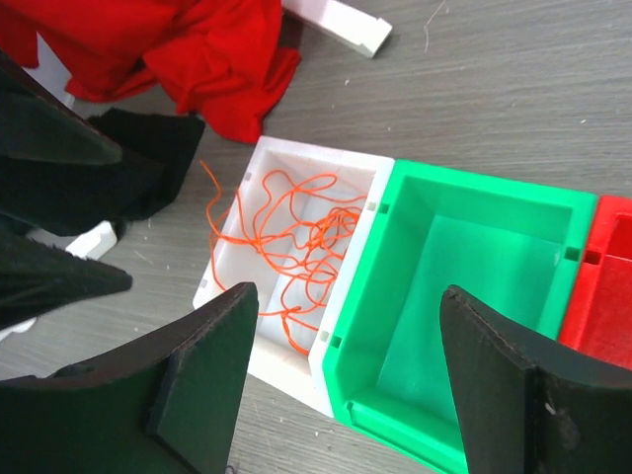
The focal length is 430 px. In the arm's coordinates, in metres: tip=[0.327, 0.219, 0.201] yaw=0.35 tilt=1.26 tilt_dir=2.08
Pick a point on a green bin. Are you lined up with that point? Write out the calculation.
Green bin: pixel (478, 247)
Spot straight below the gripper: (458, 347)
Offset right in the picture: about 0.021 m
Offset up in the picture: about 0.072 m
Picture right, in the arm's axes = (cos(yaw), sin(yaw)) = (cos(0.35), sin(0.35)) = (0.939, 0.343)
Picture up, in the arm's axes = (-sin(yaw), cos(yaw)) = (-0.343, 0.939)
Move = offset right * picture right + offset up * picture up = 0.021 * (0.939, 0.343) + 0.072 * (-0.343, 0.939) = (-0.005, 0.075) m
Goal = tip + move = (0.327, 0.219) + (-0.005, 0.075) = (0.322, 0.294) m
Distance to move = sqrt((-0.005)^2 + 0.075^2) = 0.075 m
Lined up (within 0.02 m)? 0.075 >= 0.02, so no
